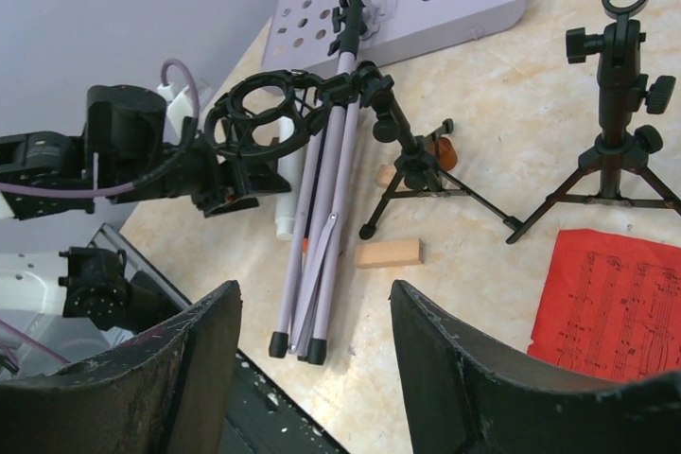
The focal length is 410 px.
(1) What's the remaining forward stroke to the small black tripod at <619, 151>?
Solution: Close to 0.149 m.
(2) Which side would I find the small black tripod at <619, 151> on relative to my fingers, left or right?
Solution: Right, as far as I can tell.
